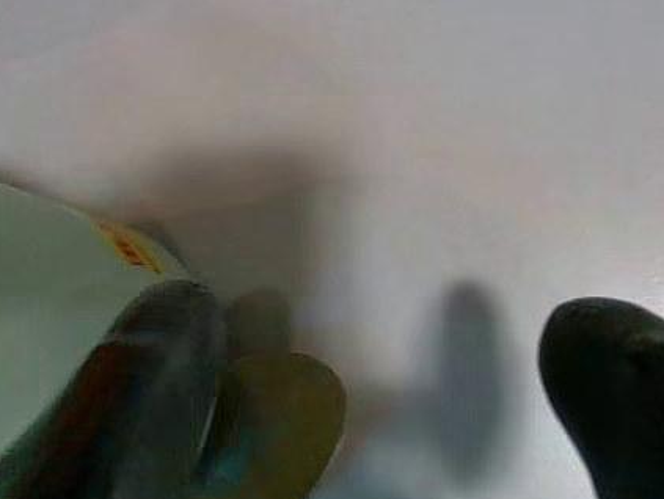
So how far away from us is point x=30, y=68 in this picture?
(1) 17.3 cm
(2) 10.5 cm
(1) 17.3 cm

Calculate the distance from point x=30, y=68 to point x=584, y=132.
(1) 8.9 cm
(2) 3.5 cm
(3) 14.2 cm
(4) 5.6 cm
(3) 14.2 cm

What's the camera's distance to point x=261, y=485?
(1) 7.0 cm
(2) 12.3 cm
(2) 12.3 cm

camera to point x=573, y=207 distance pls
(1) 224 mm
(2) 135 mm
(2) 135 mm

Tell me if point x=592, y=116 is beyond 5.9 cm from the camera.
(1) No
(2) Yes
(2) Yes

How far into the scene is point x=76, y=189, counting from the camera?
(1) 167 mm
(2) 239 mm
(1) 167 mm

